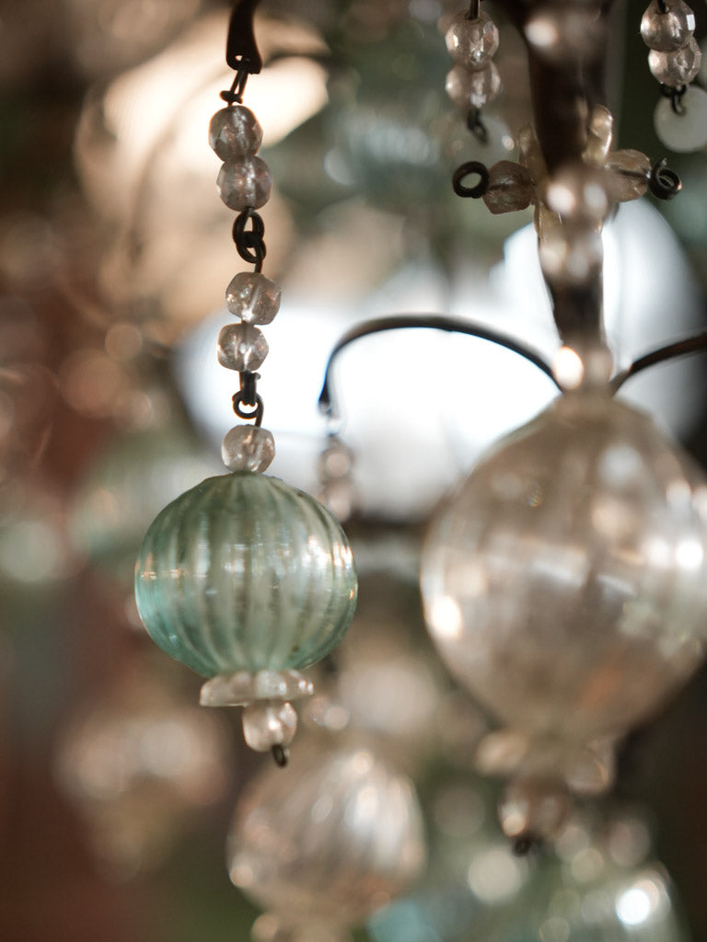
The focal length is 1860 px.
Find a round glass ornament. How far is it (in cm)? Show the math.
Position in the image: (248, 593)
Edges: (224, 475), (278, 744)
Apparent size = sqrt((278 - 224)**2 + (744 - 475)**2) = 274 px
Actual size ~ 5.0 cm
Depth = focal length * actual size / apparent size = 1860 * 5.0 / 274 = 33.9 cm
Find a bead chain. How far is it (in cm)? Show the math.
Position in the image: (246, 287)
Edges: (240, 70), (251, 468)
Apparent size = sqrt((251 - 240)**2 + (468 - 70)**2) = 398 px
Actual size ~ 7.2 cm
Depth = focal length * actual size / apparent size = 1860 * 7.2 / 398 = 33.6 cm
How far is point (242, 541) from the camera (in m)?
0.334
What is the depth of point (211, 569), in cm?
33.3
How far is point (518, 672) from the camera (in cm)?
33.1
